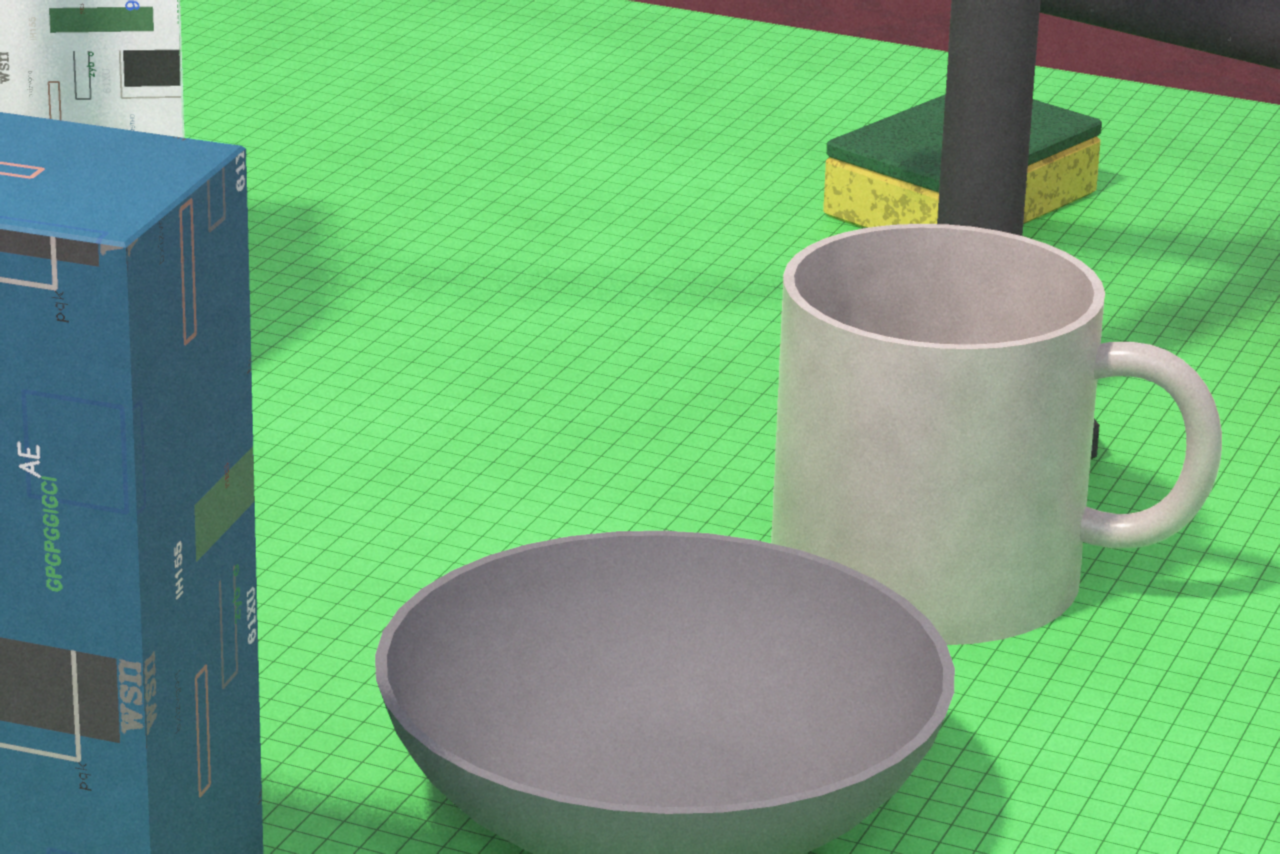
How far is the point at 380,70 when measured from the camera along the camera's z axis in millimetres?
1415

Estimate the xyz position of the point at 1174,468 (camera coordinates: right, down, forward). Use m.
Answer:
(0.167, 0.013, 1.099)

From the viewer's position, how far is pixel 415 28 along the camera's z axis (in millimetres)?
1463

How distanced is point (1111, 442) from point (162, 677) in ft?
1.425

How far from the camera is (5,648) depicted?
763 millimetres

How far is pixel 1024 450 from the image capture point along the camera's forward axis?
0.971 m

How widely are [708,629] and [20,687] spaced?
241 mm

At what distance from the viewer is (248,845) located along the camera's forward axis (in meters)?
0.831

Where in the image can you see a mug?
(961, 425)

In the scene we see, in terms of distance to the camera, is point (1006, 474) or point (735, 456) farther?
point (735, 456)

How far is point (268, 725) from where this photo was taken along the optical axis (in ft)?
3.090

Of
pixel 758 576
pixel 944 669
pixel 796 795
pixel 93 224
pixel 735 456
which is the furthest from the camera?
pixel 735 456

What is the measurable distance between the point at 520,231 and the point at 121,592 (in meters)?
0.530

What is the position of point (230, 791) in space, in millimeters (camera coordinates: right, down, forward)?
(-95, 84, 815)

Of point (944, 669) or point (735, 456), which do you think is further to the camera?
point (735, 456)

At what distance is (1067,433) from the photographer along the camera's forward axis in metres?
0.981

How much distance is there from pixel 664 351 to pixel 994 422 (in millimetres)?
226

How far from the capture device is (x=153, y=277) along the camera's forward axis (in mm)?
728
